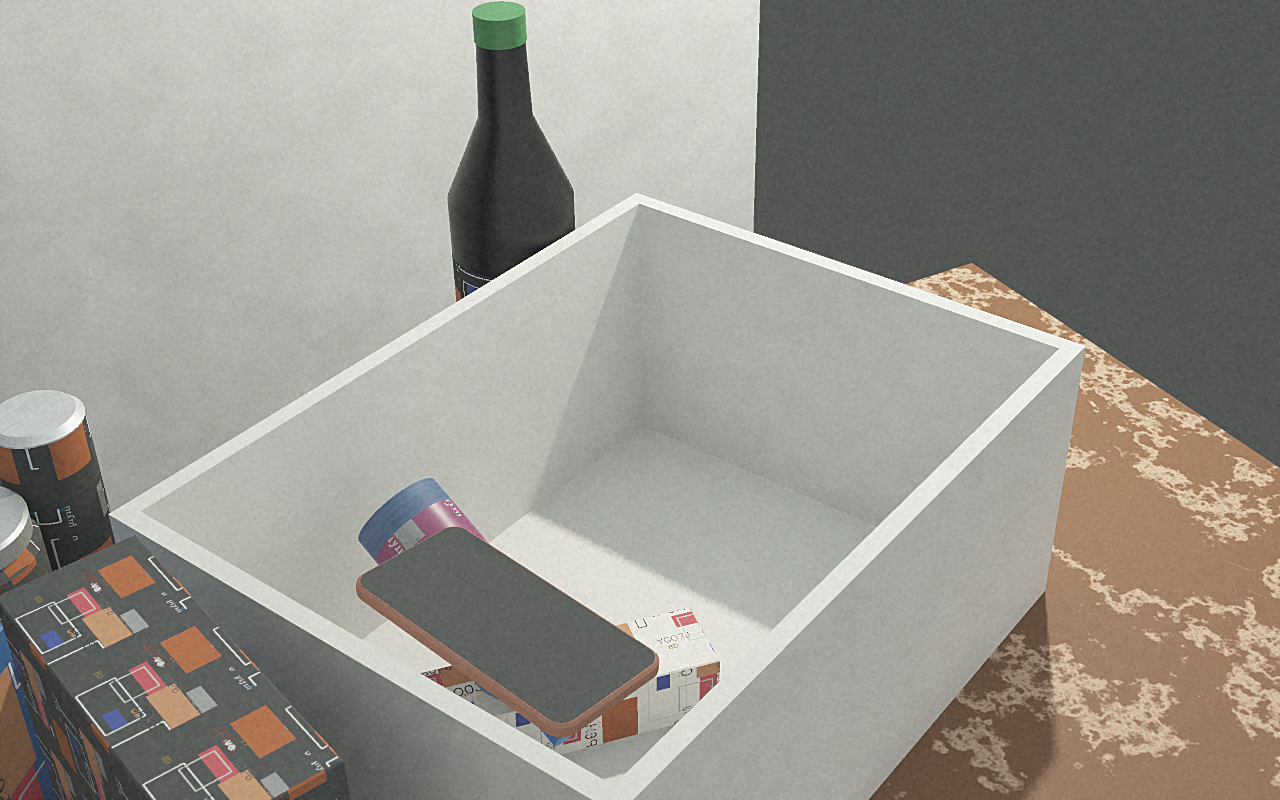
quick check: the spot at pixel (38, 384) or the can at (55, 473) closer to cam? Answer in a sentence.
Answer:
The can at (55, 473) is in front.
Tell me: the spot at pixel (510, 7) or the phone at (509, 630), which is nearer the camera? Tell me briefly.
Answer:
Closer: the phone at (509, 630)
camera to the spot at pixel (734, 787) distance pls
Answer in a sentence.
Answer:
It's 68.4 centimetres away.
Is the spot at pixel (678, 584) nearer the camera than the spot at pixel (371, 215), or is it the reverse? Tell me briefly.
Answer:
The spot at pixel (678, 584), I think.
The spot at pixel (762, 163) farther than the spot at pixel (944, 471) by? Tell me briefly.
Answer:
By about 236.0 centimetres.
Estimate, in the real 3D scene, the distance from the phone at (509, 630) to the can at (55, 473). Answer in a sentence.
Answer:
It's about 29.6 centimetres.
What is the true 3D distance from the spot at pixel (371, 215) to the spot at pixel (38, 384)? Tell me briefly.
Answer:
Around 29.9 centimetres, point to point.
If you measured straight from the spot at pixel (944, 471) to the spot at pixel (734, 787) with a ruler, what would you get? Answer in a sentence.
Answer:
I'd say 18.9 centimetres.
